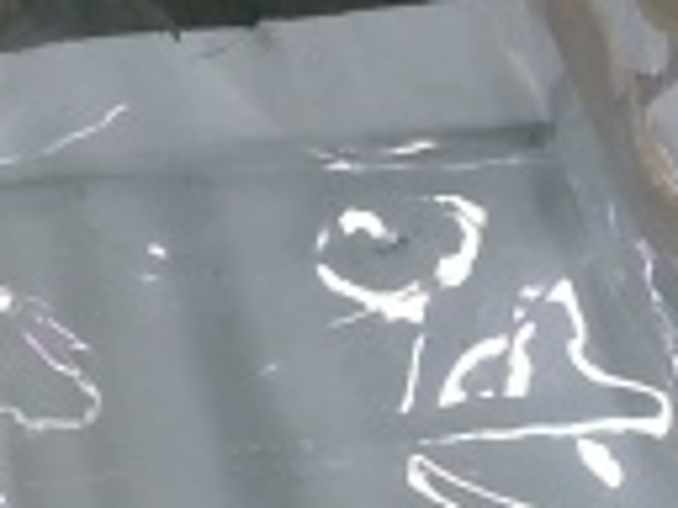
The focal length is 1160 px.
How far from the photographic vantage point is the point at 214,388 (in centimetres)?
31.7

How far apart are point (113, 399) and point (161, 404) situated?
0.043ft

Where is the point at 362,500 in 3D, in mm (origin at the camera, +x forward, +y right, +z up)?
(308, 6, -67)

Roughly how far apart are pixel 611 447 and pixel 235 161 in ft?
0.457

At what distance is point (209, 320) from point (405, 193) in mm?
75

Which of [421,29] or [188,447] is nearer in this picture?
[188,447]

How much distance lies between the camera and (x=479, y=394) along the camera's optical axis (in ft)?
1.085

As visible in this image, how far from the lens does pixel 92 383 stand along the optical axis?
1.021 feet

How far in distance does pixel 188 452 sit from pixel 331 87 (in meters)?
0.131

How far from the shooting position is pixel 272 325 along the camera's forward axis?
0.330 meters

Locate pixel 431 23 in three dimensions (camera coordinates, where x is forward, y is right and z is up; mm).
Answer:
(393, 29, 74)

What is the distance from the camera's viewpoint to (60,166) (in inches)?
13.46

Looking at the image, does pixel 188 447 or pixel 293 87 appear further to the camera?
pixel 293 87

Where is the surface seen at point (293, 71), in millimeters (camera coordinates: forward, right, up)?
(374, -15, 57)

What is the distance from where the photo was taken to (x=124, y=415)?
12.16 inches

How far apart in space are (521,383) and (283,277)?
0.075 meters

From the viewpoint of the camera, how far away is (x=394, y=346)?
1.095 ft

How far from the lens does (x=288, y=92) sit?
0.370 meters

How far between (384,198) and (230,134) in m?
0.051

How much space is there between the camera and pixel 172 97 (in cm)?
36.0
